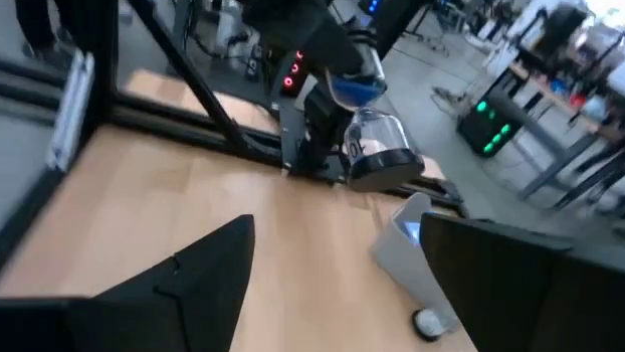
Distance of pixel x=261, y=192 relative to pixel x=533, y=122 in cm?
342.0 cm
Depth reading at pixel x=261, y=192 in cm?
53.8 cm
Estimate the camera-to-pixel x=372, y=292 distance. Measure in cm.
48.3 cm
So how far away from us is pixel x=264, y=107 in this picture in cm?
72.6 cm
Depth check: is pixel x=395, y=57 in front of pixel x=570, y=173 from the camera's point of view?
No
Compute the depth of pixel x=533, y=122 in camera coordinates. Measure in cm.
311.1 cm
